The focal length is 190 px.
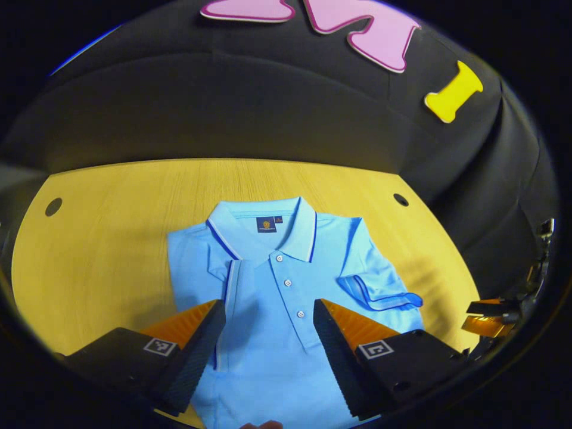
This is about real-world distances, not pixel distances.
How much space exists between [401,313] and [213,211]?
34.5 cm

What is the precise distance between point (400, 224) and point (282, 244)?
29.5cm

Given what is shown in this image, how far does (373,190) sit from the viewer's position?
1.529 feet

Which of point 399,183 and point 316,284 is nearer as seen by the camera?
point 316,284

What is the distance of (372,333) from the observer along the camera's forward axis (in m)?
0.083

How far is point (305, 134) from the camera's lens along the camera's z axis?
358 millimetres

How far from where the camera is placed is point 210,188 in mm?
325

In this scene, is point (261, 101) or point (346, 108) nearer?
point (261, 101)

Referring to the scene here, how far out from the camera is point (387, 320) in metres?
0.210

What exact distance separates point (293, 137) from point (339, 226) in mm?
217

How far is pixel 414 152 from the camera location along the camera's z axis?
46.9 centimetres

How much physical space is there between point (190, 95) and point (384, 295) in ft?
1.441

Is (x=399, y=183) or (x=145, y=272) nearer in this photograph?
(x=145, y=272)

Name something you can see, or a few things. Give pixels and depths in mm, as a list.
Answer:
- black cloth wall (226,107): 253 mm
- shirt (273,280): 230 mm
- collar (264,229): 288 mm

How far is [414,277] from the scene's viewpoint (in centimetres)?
28.7

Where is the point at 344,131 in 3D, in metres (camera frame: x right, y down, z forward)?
(0.126, -0.201, 0.363)

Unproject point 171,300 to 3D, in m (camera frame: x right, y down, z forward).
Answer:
(-0.131, 0.112, 0.173)

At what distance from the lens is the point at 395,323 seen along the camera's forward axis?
0.679 feet
